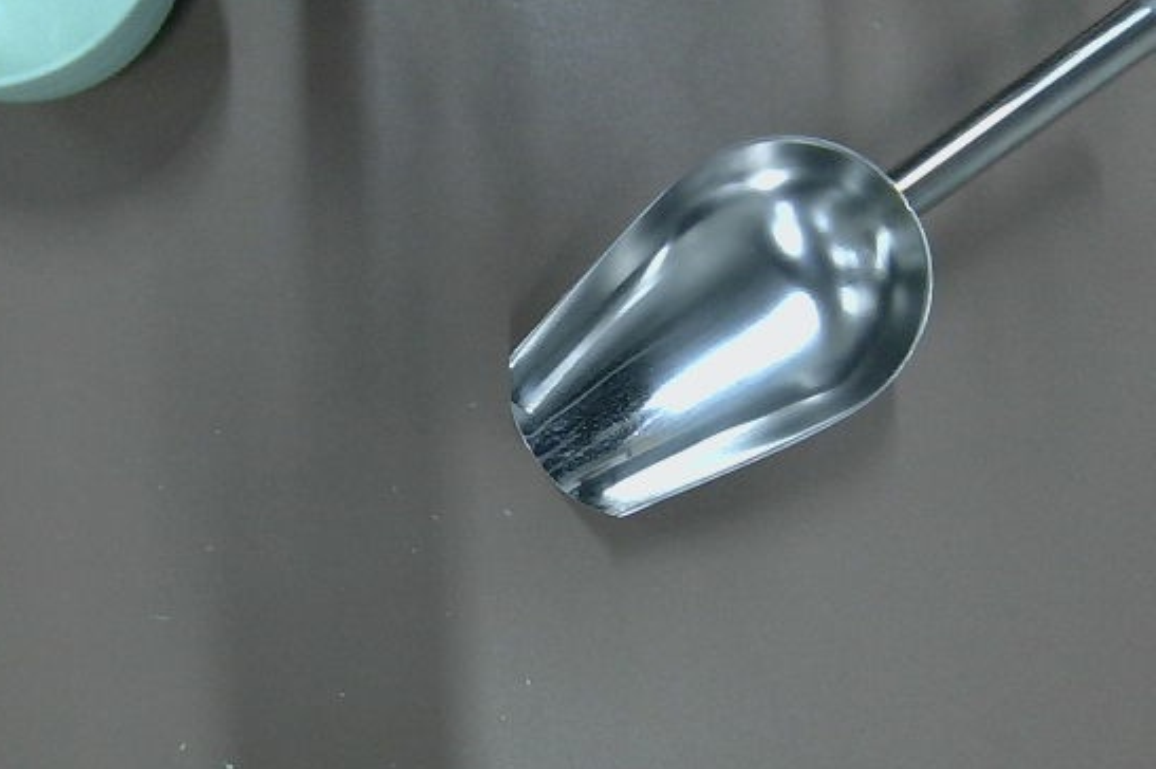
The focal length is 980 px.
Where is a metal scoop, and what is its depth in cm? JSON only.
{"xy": [759, 305], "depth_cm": 34.0}
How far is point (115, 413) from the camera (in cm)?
37.6
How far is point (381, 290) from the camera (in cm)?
36.9
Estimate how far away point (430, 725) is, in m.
0.362
